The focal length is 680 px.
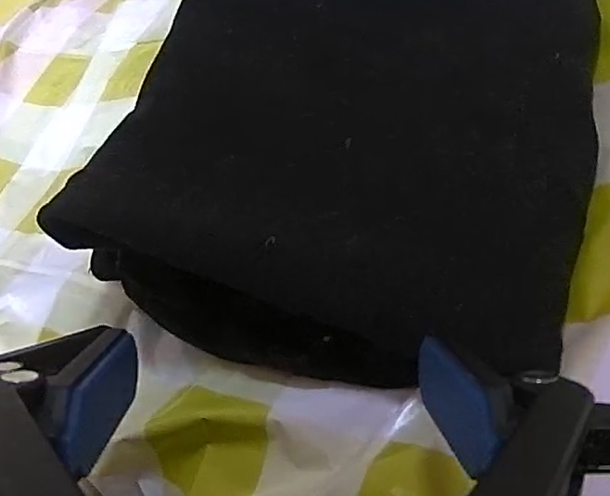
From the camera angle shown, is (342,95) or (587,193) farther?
(342,95)

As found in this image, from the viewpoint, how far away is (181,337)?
26.5 centimetres

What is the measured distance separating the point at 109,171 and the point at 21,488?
7.90 inches

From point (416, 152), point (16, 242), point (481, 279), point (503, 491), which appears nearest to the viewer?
point (503, 491)

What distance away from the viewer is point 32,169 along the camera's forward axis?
45.5 cm

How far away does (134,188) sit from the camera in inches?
9.35

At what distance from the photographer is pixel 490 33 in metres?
0.236

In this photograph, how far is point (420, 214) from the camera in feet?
0.651

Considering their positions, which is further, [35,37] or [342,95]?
[35,37]

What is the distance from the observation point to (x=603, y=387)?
0.570ft

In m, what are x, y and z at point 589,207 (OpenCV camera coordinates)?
(0.091, -0.012, 0.210)

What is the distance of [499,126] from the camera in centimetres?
21.2

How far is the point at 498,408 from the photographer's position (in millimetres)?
96

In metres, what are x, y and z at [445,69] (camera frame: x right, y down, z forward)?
(0.049, -0.061, 0.232)

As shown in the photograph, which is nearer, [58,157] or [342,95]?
[342,95]

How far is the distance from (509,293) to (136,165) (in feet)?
0.478

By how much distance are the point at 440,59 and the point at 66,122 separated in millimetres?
316

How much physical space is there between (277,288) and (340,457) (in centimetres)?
5.5

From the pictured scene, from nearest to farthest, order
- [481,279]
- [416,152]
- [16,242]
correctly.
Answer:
[481,279]
[416,152]
[16,242]

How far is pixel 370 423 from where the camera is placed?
0.206m

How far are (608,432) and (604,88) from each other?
187 millimetres

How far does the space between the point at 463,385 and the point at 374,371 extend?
0.101 meters

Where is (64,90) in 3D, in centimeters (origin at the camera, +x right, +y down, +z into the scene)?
(-18.1, -11.7, 49.5)
